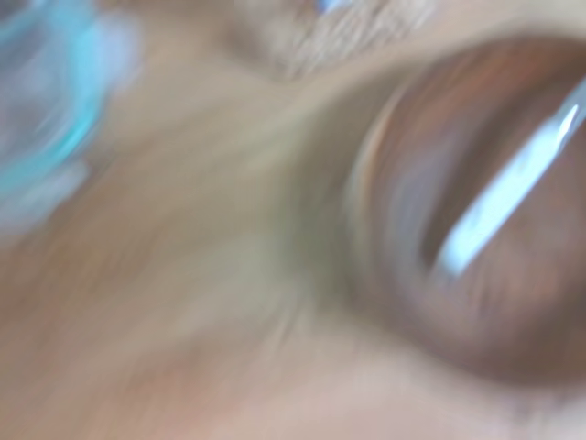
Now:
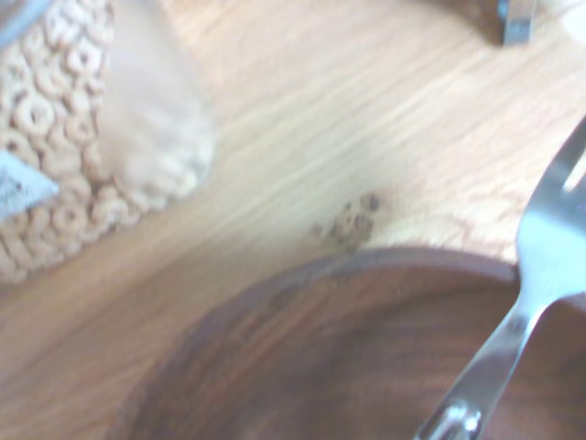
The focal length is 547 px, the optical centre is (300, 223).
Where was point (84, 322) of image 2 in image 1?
[328, 116]
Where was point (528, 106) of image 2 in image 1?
out of view
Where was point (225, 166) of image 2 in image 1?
[424, 36]
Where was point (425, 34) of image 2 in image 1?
out of view
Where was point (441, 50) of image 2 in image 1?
out of view
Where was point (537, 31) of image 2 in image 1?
out of view
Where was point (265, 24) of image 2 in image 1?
out of view
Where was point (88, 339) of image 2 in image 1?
[329, 125]
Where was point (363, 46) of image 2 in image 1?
out of view
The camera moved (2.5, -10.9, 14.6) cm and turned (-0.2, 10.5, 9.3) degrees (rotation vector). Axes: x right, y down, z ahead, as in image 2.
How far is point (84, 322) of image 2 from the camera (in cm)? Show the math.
In image 1: (328, 116)
Lens distortion: small
Without the rotation = (328, 116) rotated by (0.2, -10.5, -9.3) degrees = (210, 118)
Shift in y = 118 - 322 = -204 px
Pixels from centre = 118 - 223 = -105 px
Depth = (focal length * move down - pixels from centre * move ahead) / shift = (547 * (-10.9) - (-105) * 14.6) / (-204) = (-5962.3 - (-1533)) / (-204) = -4429.3 / (-204) = 21.7 cm
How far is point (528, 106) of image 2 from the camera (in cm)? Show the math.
In image 1: out of view, so can't triangulate
Depth by eye: about 22.2 cm
